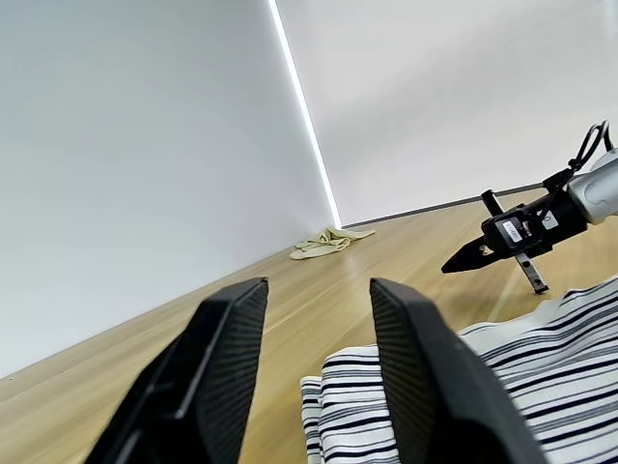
What is the depth value of pixel (79, 255)?
=> 596 millimeters
how far is it the wooden table at (385, 256) to the striped t-shirt at (541, 386)
=> 395 millimeters
Along the viewing direction, how far away is the striped t-shirt at (541, 386)?
=> 182 millimeters
distance from camera to the wooden table at (385, 256)?
=> 569 millimeters
How far does pixel (355, 218) lie from the point of view of this shot?
=> 1057 millimeters
For my depth test, please say which of pixel (293, 146) and pixel (596, 68) is the farther object.
=> pixel (293, 146)
Please tell me the depth of pixel (221, 350) as seen from the camera.
=> 62 millimeters
what is distance of pixel (6, 121) to the camera
=> 519 millimeters
